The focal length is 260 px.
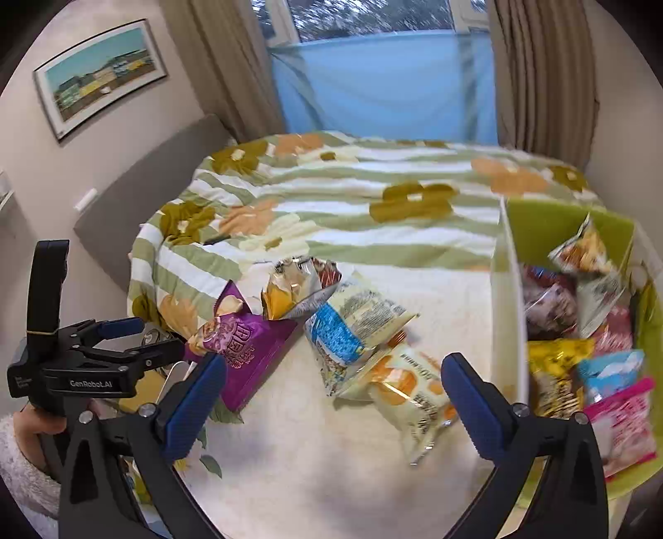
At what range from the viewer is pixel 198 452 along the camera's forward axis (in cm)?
25.3

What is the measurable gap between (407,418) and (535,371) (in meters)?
0.118

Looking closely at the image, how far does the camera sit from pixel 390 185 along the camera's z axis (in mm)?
812

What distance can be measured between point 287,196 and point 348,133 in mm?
681

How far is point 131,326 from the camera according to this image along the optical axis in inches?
8.49

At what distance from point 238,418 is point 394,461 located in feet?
0.652

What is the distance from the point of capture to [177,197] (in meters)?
1.069

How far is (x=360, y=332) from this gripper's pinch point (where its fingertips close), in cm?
13.2

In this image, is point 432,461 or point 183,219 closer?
point 432,461

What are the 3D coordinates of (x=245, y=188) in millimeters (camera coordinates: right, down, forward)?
(-399, -428, 1044)

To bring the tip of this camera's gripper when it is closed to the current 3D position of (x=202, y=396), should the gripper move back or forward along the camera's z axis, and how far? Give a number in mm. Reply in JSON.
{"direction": "back", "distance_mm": 47}

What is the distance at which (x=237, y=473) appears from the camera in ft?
0.754

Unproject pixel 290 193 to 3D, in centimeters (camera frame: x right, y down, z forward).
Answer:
(-17.1, -35.7, 95.5)

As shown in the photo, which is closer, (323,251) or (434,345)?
(434,345)

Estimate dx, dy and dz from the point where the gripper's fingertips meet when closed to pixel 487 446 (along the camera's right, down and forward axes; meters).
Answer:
(0.051, 0.019, -0.068)

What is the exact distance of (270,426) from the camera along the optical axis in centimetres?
26.4

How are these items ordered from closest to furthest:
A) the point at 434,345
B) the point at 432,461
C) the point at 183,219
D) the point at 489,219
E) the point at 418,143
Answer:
the point at 432,461, the point at 434,345, the point at 489,219, the point at 183,219, the point at 418,143

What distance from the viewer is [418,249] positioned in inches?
23.75

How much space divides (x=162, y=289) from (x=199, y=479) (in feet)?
2.453

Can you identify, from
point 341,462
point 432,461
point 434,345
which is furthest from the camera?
point 434,345

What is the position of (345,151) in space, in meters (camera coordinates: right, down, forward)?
(0.053, -0.576, 1.006)

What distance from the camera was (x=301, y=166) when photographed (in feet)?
3.292

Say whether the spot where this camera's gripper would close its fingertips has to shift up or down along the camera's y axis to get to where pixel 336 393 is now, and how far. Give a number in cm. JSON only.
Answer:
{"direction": "down", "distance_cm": 7.4}

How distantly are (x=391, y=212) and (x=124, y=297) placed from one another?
1284 mm

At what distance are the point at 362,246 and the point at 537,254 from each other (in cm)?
46.7

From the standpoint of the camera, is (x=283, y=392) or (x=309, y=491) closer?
(x=309, y=491)

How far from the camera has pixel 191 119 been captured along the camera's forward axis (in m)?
1.154
